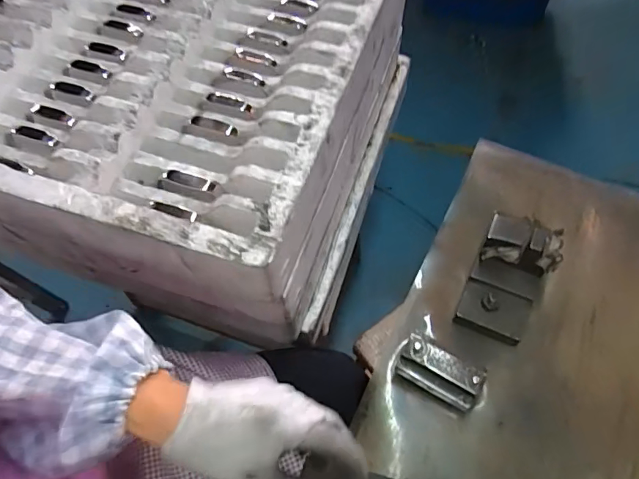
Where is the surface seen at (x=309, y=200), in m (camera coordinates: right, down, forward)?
(-0.009, -0.036, 0.425)

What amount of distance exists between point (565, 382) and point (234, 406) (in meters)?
0.308

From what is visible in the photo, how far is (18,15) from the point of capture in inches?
20.61

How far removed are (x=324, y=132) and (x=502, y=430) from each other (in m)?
0.309

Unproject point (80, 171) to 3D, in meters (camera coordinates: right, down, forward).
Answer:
(-0.211, -0.060, 0.413)

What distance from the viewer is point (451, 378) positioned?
39.0cm

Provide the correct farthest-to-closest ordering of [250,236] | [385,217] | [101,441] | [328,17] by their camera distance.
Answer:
1. [385,217]
2. [328,17]
3. [250,236]
4. [101,441]

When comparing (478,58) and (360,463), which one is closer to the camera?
(360,463)

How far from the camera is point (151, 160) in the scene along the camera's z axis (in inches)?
17.69

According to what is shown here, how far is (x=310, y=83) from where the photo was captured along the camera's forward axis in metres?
0.461

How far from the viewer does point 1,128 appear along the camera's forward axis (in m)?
0.472

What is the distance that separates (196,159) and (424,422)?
0.326m

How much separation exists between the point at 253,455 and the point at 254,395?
0.125 feet

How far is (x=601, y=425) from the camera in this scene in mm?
416

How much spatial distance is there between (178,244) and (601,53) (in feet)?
6.910

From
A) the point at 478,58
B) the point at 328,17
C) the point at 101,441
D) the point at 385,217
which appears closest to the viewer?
the point at 101,441

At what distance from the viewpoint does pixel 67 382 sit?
1.030 ft

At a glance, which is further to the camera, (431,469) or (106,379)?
(431,469)

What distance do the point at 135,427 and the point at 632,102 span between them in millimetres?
2188

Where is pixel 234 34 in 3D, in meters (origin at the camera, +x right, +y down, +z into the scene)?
(-0.098, -0.238, 0.540)

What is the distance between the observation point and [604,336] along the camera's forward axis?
45.6 cm

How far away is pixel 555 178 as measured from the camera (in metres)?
0.541

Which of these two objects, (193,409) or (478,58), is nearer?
(193,409)
